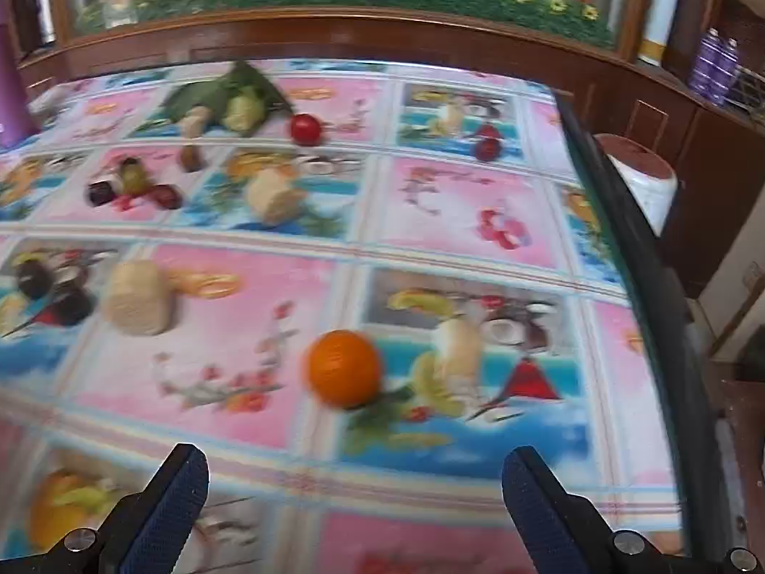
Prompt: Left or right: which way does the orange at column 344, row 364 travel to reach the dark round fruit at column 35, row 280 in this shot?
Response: Left

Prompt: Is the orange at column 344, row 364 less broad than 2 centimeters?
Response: No

